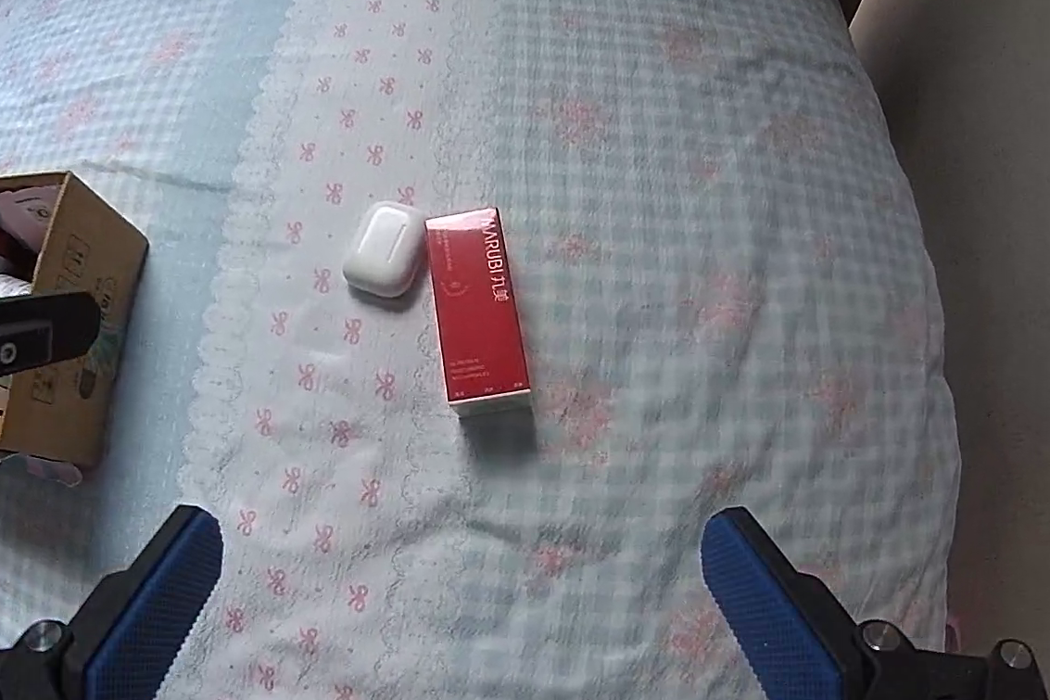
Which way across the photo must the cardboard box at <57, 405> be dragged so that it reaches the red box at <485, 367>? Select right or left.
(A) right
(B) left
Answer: (A) right
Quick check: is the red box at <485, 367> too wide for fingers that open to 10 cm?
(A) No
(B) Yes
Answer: (A) No
